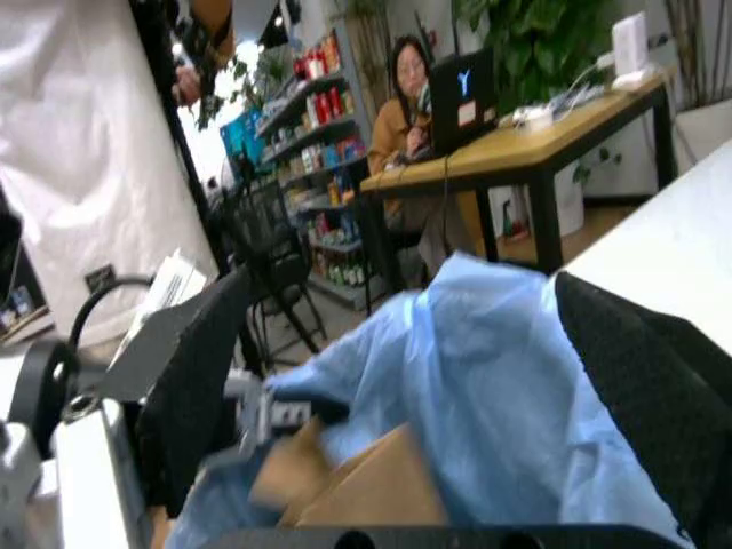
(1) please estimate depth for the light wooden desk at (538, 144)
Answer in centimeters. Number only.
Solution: 100.4
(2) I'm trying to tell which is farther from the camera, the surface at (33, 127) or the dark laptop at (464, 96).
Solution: dark laptop at (464, 96)
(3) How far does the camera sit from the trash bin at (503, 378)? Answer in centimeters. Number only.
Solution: 20.9
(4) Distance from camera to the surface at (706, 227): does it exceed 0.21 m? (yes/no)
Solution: Yes.
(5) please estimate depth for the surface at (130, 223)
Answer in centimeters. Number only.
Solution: 66.1
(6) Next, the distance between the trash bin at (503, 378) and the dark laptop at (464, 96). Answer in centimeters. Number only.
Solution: 144.5
